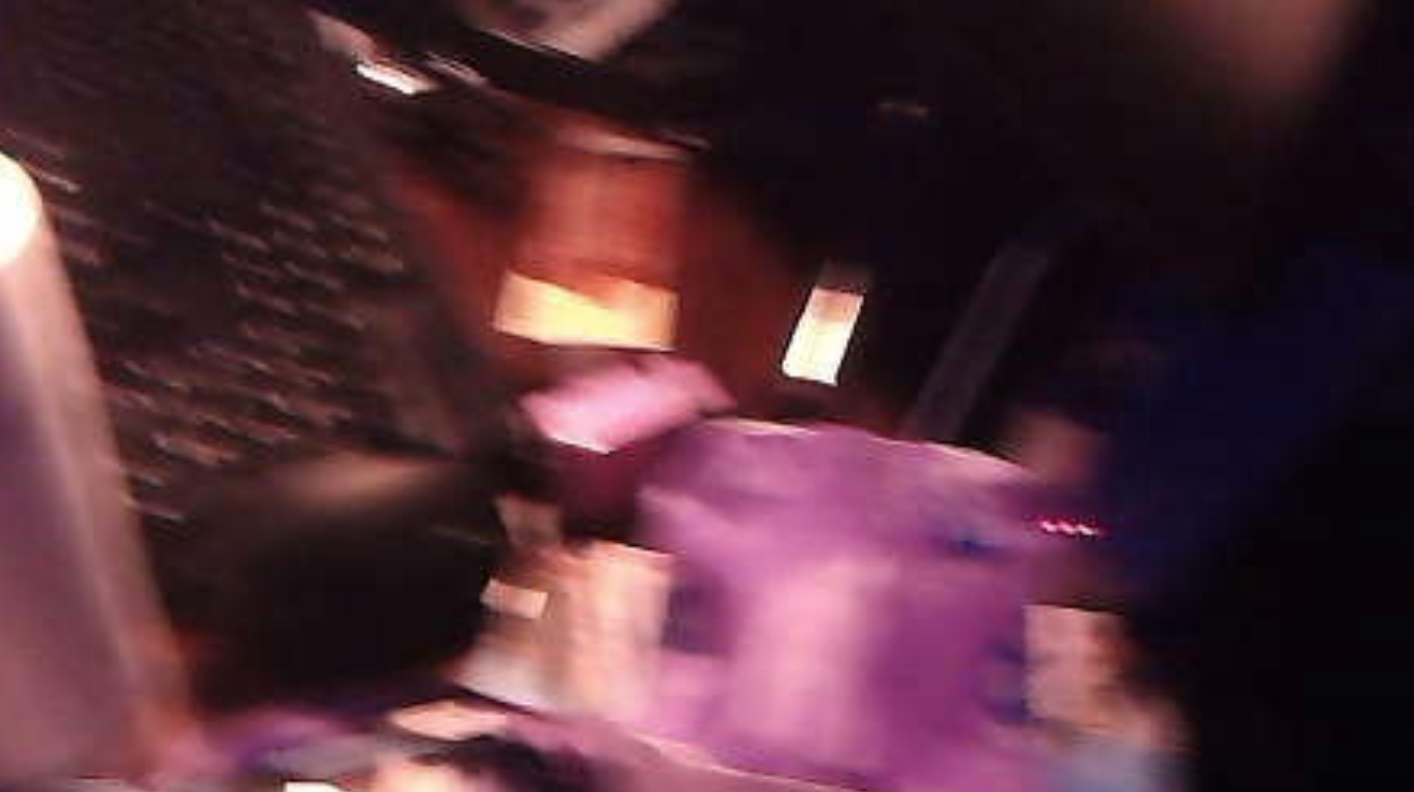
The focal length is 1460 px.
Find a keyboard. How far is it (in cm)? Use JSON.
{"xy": [140, 53], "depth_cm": 61.4}
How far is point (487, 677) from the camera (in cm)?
45.1
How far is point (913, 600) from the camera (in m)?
0.394
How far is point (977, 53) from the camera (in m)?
0.456
